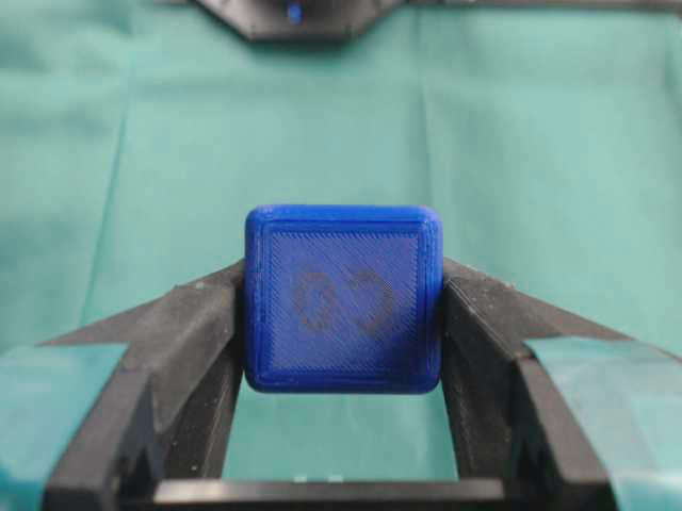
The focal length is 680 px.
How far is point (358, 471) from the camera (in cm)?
39.9
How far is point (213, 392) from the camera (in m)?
0.14
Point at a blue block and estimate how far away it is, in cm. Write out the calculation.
Position in the image: (344, 279)
Endpoints: (246, 298), (437, 300)
Span in the image = √((437 − 246)² + (300 − 298)²) = 191 px
Actual span ≈ 4.1 cm
Distance from the camera = focal length × actual span / span in the image = 680 × 4.1 / 191 = 14.6 cm
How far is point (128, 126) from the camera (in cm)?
52.1
